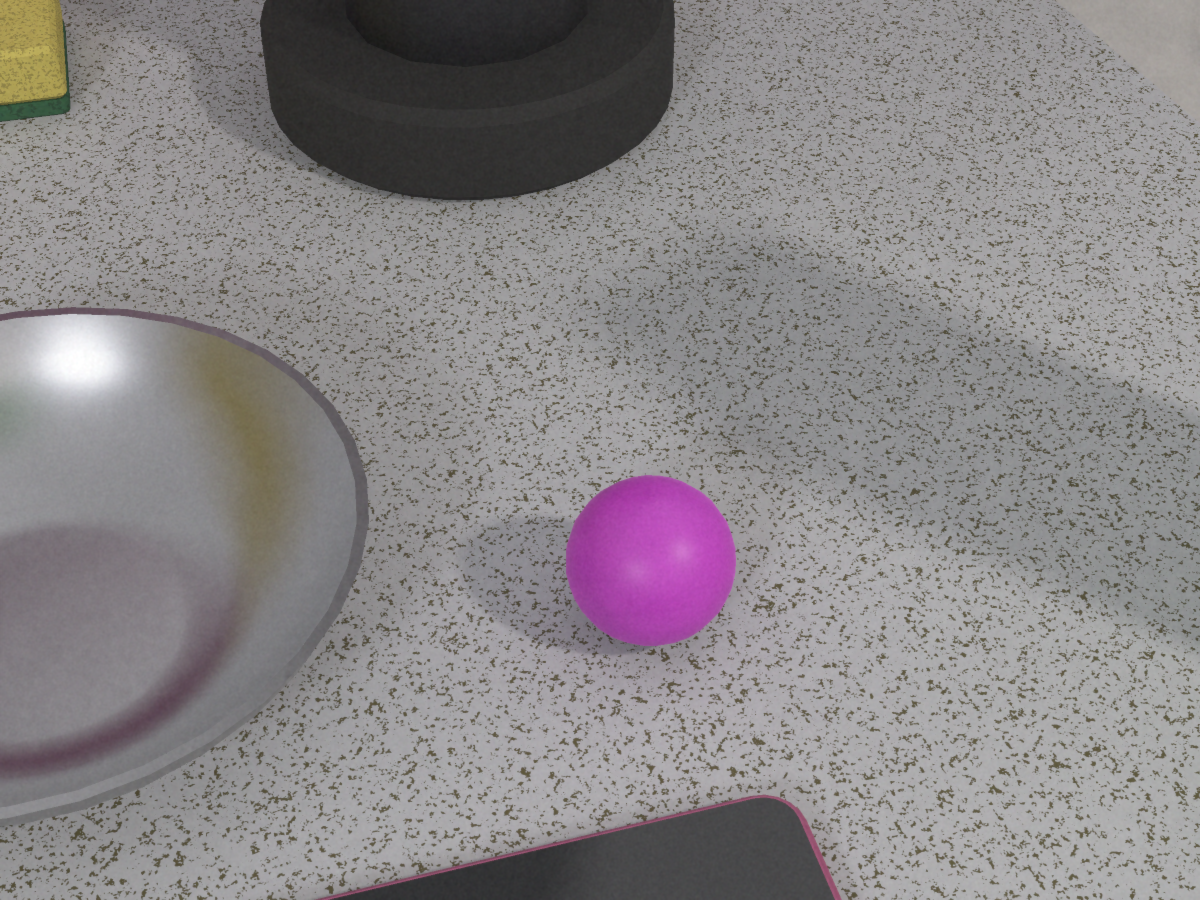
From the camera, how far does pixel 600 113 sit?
61.3cm

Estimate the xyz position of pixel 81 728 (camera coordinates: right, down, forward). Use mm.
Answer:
(-126, 67, 456)

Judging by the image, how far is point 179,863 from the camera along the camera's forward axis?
17.04 inches

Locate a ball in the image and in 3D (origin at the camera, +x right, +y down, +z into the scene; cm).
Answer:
(650, 560), at (1.2, 2.6, 45.2)

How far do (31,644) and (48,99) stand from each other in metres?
0.252

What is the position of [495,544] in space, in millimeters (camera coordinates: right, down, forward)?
(-28, 25, 507)

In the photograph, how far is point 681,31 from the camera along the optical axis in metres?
0.699

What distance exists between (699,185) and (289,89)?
13.9 cm

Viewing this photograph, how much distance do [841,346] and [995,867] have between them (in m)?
0.186

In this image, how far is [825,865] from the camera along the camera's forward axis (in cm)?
42.5

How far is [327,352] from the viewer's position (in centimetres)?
56.5

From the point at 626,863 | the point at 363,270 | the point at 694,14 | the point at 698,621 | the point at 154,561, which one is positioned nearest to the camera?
the point at 626,863

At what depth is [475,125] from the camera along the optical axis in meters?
0.598

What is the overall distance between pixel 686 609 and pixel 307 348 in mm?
169

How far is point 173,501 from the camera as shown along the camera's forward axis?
509 millimetres

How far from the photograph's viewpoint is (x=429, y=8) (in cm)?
60.3

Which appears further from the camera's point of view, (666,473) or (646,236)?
(646,236)

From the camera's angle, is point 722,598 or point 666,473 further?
point 666,473
